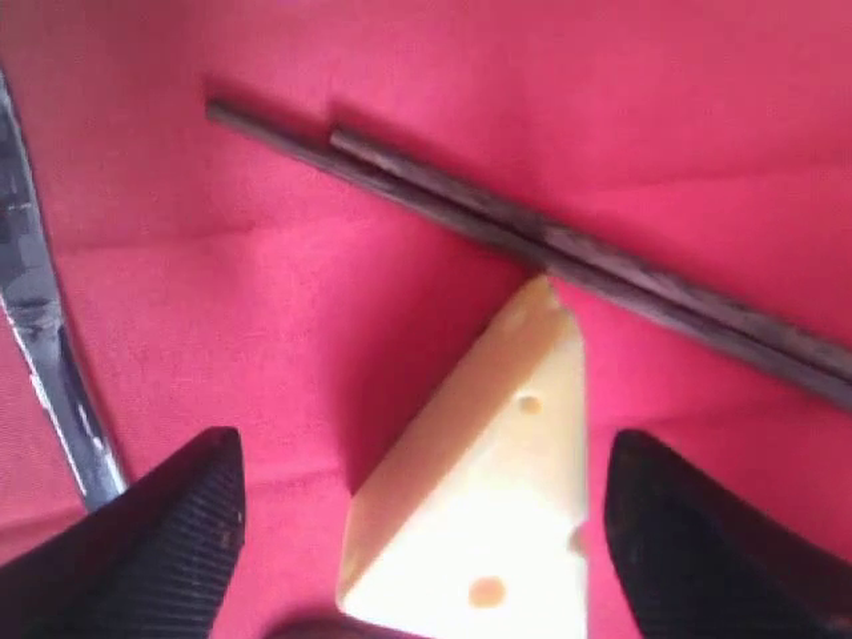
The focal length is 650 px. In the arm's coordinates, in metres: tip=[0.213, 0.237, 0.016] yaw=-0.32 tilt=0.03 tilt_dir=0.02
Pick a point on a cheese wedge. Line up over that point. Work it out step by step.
Cheese wedge: pixel (493, 494)
Spot straight below the gripper: (432, 477)
Gap right in the image ≈ 0.011 m
Gap up in the image ≈ -0.002 m
Image right, in the arm's axes = (cos(yaw), sin(yaw)) = (cos(-0.32), sin(-0.32)) = (0.949, -0.315)
Image up, in the arm's axes = (-sin(yaw), cos(yaw)) = (0.315, 0.949)
Move = gap right × image right + gap up × image up = 0.011 × (0.949, -0.315) + (-0.002) × (0.315, 0.949) = (0.010, -0.005) m
New position = tip + move = (0.213, 0.237) + (0.010, -0.005) = (0.223, 0.232) m
Distance to move = √(0.010² + (-0.005)²) = 0.011 m
Lined up before moving (within 0.02 m)? 0.011 < 0.02, so yes
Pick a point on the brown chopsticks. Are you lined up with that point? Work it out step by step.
Brown chopsticks: pixel (533, 238)
Spot straight below the gripper: (432, 477)
Gap right in the image ≈ 0.022 m
Gap up in the image ≈ 0.037 m
Image right, in the arm's axes = (cos(yaw), sin(yaw)) = (cos(-0.32), sin(-0.32)) = (0.949, -0.315)
Image up, in the arm's axes = (-sin(yaw), cos(yaw)) = (0.315, 0.949)
Move = gap right × image right + gap up × image up = 0.022 × (0.949, -0.315) + 0.037 × (0.315, 0.949) = (0.033, 0.028) m
New position = tip + move = (0.213, 0.237) + (0.033, 0.028) = (0.246, 0.265) m
Distance to move = √(0.033² + 0.028²) = 0.043 m
Lined up (within 0.02 m)? 0.043 ≥ 0.02, so no
